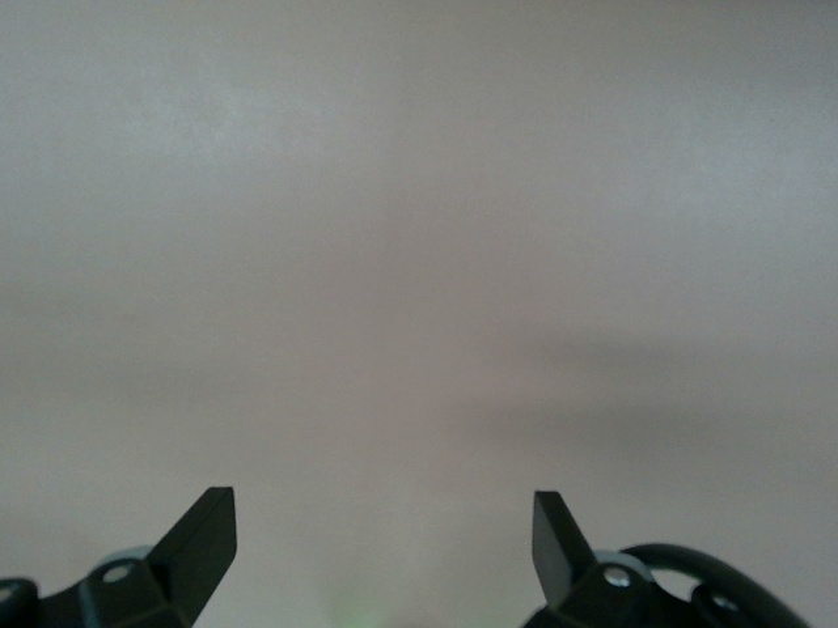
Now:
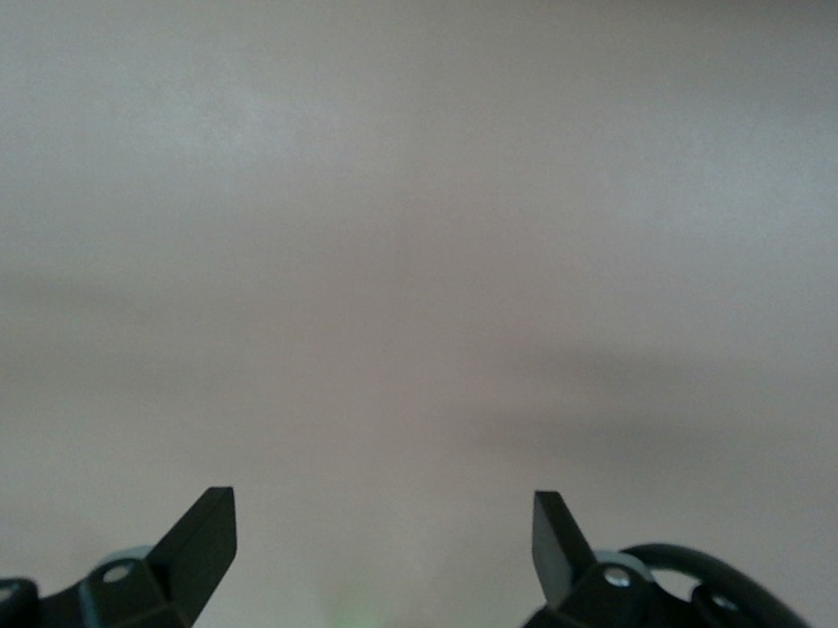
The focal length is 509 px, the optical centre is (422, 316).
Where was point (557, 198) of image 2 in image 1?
[545, 186]
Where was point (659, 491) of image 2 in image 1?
[657, 478]
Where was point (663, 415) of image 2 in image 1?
[659, 402]
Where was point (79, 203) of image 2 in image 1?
[60, 207]
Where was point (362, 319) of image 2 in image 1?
[352, 315]
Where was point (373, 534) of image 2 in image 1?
[372, 530]
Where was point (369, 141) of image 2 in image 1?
[352, 135]
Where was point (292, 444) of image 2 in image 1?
[287, 443]
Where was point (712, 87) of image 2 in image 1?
[700, 66]
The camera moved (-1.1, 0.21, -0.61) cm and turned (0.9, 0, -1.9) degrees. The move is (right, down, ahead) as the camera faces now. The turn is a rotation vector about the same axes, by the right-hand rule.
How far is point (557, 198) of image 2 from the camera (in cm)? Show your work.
Match in image 1: (545, 186)
Lens distortion: small
With the camera's turn undone = (545, 186) rotated by (-0.9, 0, 1.9) degrees = (549, 199)
Disparity in x = 549 - 557 = -8 px, too small to triangulate
Depth by eye ~ 53.8 cm
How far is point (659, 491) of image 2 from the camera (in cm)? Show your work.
Match in image 1: (657, 478)
Lens distortion: small
With the camera's turn undone = (657, 478) rotated by (-0.9, 0, 1.9) degrees = (653, 495)
Disparity in x = 653 - 659 = -6 px, too small to triangulate
Depth by eye ~ 60.6 cm
